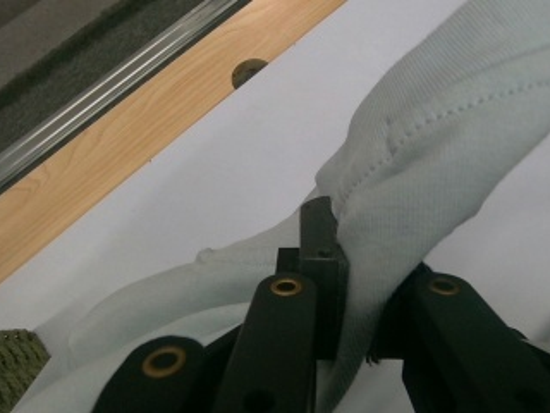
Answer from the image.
Question: Between the cloth at (454, 129) and the surface at (229, 172), what's closest to the camera? Answer in JSON.
Answer: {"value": "cloth at (454, 129)"}

Question: Give me the depth of the wooden strip at (109, 147). Measure in centimetres. Answer in JSON.
Answer: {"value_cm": 41.9}

Question: How far is the surface at (323, 229) from me, looking through this camera? Measure in centimetres. Answer in JSON.
Answer: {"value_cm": 9.3}

Question: Which is at a greater distance from the camera, the surface at (23, 286) or the surface at (356, 221)? Answer in JSON.
Answer: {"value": "surface at (23, 286)"}

Question: How much is the distance from the surface at (480, 212) to the cloth at (454, 129)? Measure in centimetres. Answer in JSON.
Answer: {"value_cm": 29.8}

Question: distance camera the surface at (518, 303)
Measure in centimetres. Answer in JSON.
Answer: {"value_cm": 30.0}

Question: camera to the surface at (158, 154) distance pls
Measure in centimetres. Answer in JSON.
Answer: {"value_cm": 38.7}

